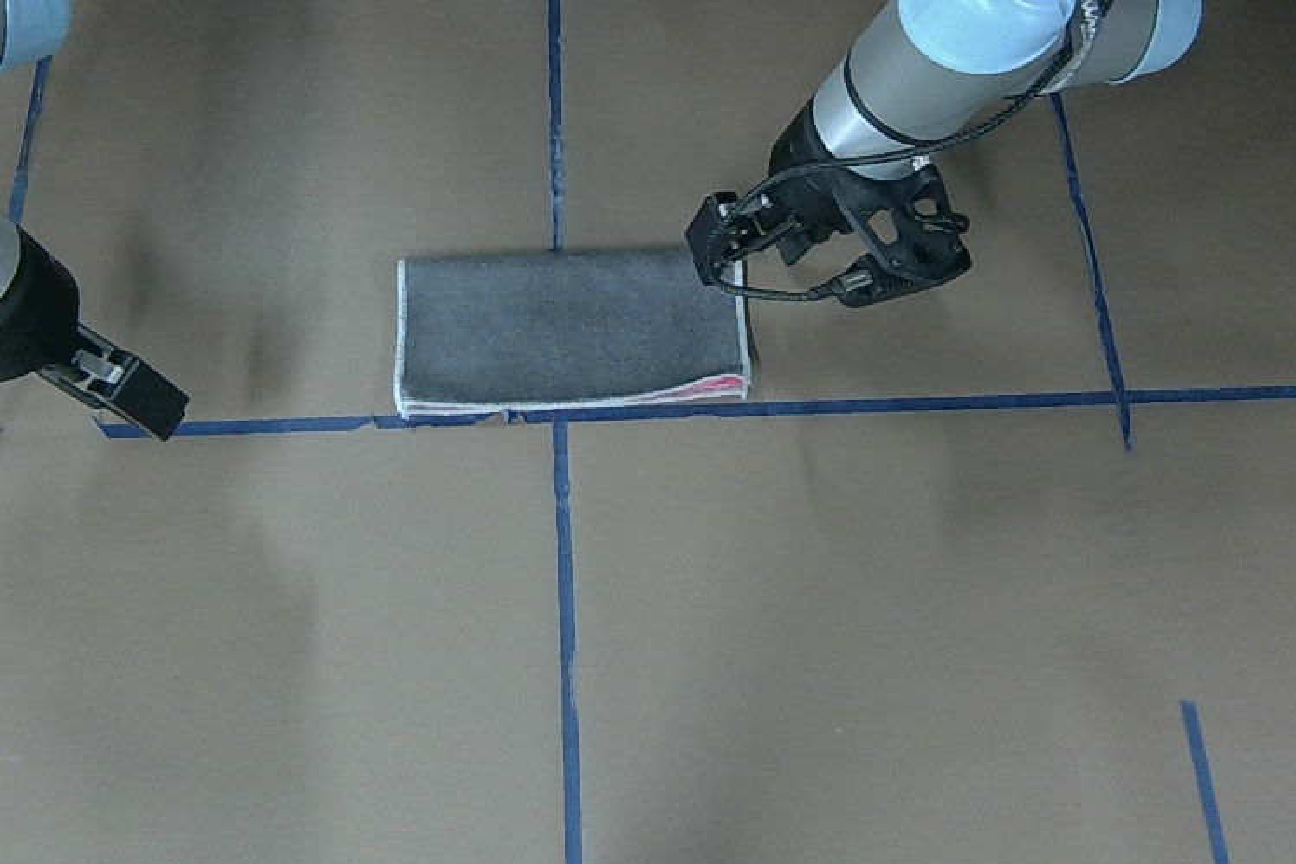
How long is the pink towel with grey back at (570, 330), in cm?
25.0
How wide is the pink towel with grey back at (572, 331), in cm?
11.4
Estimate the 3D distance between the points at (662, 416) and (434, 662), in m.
0.22
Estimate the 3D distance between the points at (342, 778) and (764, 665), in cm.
27.2
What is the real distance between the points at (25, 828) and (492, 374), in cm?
39.1
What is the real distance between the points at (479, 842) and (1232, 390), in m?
0.60
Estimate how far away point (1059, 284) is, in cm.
89.0
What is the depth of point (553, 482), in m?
0.81
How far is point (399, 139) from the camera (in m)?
0.92
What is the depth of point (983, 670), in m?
0.78
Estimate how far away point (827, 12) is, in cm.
98.2
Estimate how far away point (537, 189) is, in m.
0.91
